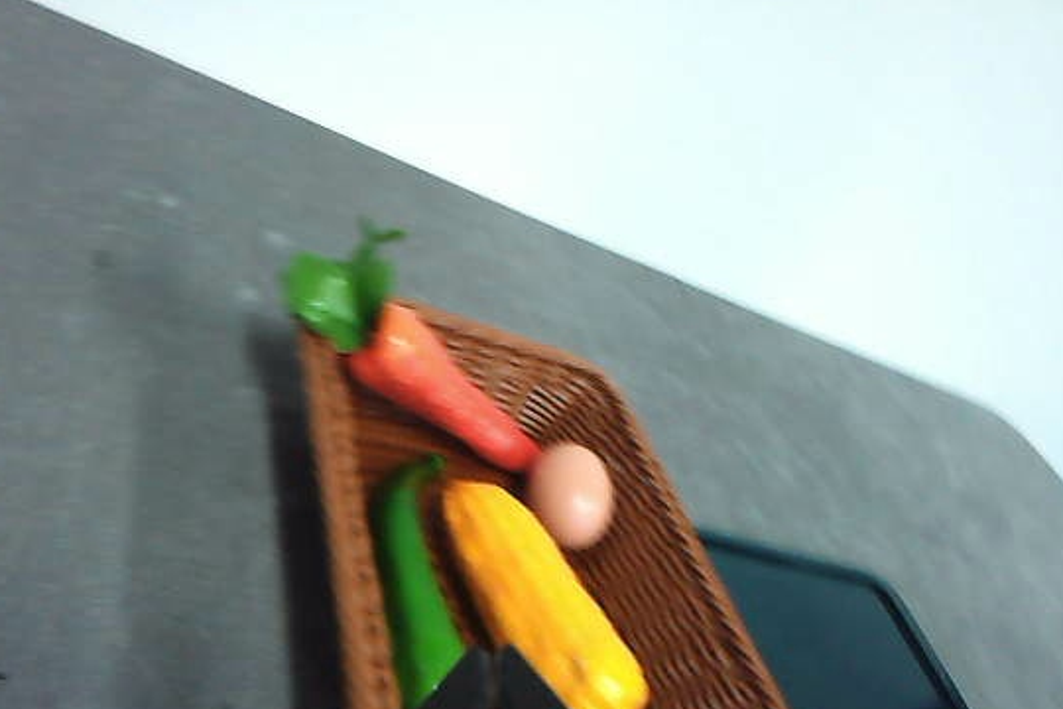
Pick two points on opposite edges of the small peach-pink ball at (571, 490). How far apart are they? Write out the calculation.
Real size: about 5.3 cm
Endpoints: (542, 453), (605, 534)
Size in the image = sqrt((605 - 542)^2 + (534 - 453)^2) = 103 px
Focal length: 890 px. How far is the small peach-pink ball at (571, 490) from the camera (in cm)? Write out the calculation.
Depth = focal length * real size / size in the image = 890 * 5.3 / 103 = 45.8 cm
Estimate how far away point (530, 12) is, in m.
0.701
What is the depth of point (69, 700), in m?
0.298
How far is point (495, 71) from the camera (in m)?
0.728
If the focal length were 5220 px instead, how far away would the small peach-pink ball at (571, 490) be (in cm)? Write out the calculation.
Depth = focal length * real size / size in the image = 5220 * 5.3 / 103 = 268.6 cm
